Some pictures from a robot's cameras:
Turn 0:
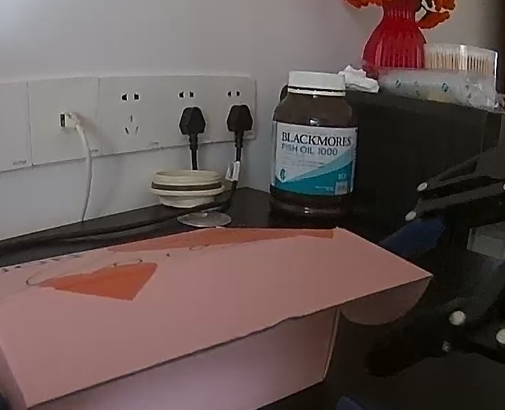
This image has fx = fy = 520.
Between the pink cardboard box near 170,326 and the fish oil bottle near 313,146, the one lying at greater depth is the fish oil bottle.
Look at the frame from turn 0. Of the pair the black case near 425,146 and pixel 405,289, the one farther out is the black case near 425,146.
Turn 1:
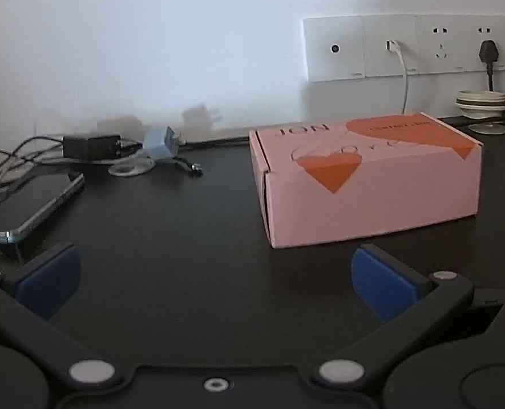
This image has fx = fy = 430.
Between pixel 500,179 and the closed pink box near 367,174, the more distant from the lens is pixel 500,179.
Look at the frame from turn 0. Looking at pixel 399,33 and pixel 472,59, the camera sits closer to pixel 472,59.
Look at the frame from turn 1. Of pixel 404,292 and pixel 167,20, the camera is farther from pixel 167,20.
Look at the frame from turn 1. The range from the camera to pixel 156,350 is 0.219 metres.
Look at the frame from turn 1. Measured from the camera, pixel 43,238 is 0.342 metres away.
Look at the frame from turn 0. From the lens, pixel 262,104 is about 0.749 metres away.
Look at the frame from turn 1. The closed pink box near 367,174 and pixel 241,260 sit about 0.107 metres from each other.
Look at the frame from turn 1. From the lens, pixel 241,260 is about 0.302 metres away.
